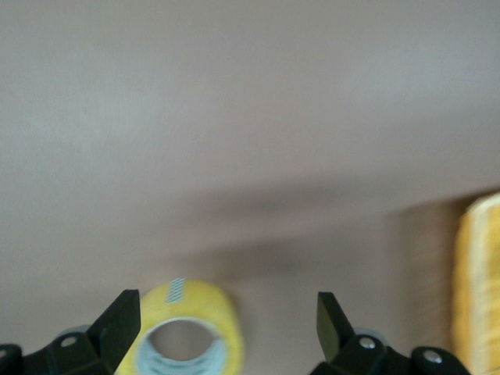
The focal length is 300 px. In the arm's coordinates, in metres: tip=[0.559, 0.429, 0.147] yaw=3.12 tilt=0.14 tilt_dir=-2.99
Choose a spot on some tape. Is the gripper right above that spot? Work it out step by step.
Tape: pixel (187, 332)
Spot straight below the gripper: (219, 233)
Error right in the picture ≈ -0.037 m
Error up in the picture ≈ -0.105 m
Picture right, in the arm's axes = (cos(yaw), sin(yaw)) = (cos(3.12), sin(3.12)) = (-1.000, 0.022)
Picture up, in the arm's axes = (-sin(yaw), cos(yaw)) = (-0.022, -1.000)
Move = error right × picture right + error up × picture up = -0.037 × (-1.000, 0.022) + (-0.105) × (-0.022, -1.000) = (0.039, 0.104) m
Target = tip + move = (0.559, 0.429) + (0.039, 0.104) = (0.598, 0.533) m
Length of the move = √(0.039² + 0.104²) = 0.111 m
Lined up (within 0.02 m)? 0.111 ≥ 0.02, so no
